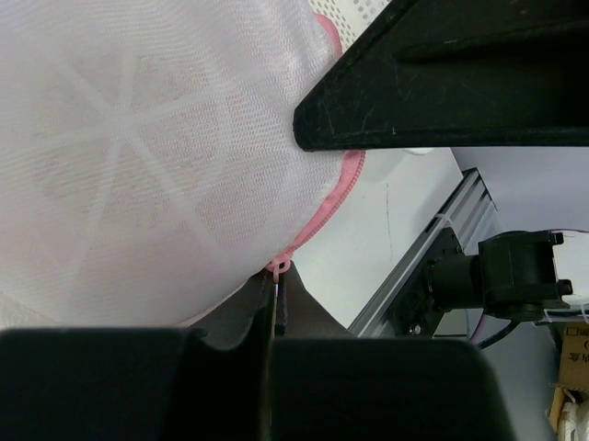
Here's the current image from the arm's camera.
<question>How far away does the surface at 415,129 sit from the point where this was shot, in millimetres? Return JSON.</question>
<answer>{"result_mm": 94}</answer>
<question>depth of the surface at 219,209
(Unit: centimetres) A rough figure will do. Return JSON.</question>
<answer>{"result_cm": 12}</answer>
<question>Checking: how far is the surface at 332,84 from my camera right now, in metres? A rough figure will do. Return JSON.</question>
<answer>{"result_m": 0.10}</answer>
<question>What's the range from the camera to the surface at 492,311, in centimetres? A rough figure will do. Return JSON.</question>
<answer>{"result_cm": 37}</answer>
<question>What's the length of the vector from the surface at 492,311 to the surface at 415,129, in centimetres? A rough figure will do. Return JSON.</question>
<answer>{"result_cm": 35}</answer>
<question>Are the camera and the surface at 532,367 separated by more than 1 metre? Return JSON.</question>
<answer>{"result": false}</answer>
